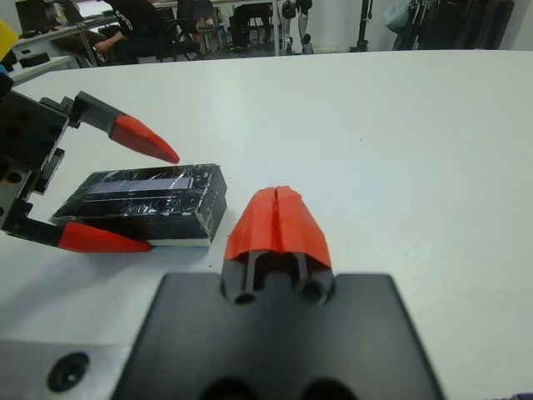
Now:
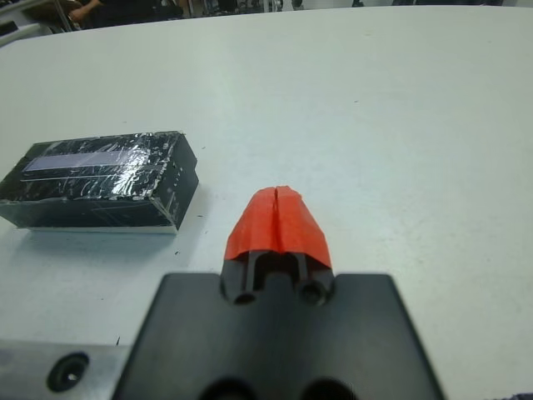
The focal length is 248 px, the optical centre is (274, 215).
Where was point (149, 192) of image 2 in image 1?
moved
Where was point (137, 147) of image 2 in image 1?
moved
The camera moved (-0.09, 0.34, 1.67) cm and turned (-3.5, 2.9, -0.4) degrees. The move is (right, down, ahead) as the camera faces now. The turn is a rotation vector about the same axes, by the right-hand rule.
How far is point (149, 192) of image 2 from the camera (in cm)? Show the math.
Same point in image 1: it moved, so can't triangulate
Depth ≈ 12.4 cm
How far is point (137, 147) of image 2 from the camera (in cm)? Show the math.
Same point in image 1: it moved, so can't triangulate
Depth ≈ 14.6 cm
